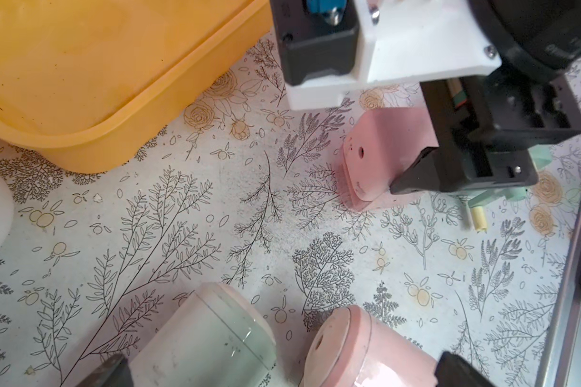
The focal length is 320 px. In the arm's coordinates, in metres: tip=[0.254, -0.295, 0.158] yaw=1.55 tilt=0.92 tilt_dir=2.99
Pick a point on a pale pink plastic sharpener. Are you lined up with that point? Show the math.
Pale pink plastic sharpener: pixel (368, 382)
Going straight down, the gripper lands at: (269, 354)
Gap right in the picture ≈ 0.046 m
Gap up in the picture ≈ -0.011 m
Picture right, in the arm's axes = (cos(yaw), sin(yaw)) = (cos(1.55), sin(1.55)) = (0.021, 1.000)
Picture up, in the arm's axes = (-sin(yaw), cos(yaw)) = (-1.000, 0.021)
Move = gap right × picture right + gap up × picture up = 0.046 × (0.021, 1.000) + (-0.011) × (-1.000, 0.021) = (0.012, 0.046) m
New position = tip + move = (0.254, -0.295) + (0.012, 0.046) = (0.266, -0.249) m
Distance to move = √(0.012² + 0.046²) = 0.048 m
Lined up (within 0.02 m)? 0.048 ≥ 0.02, so no
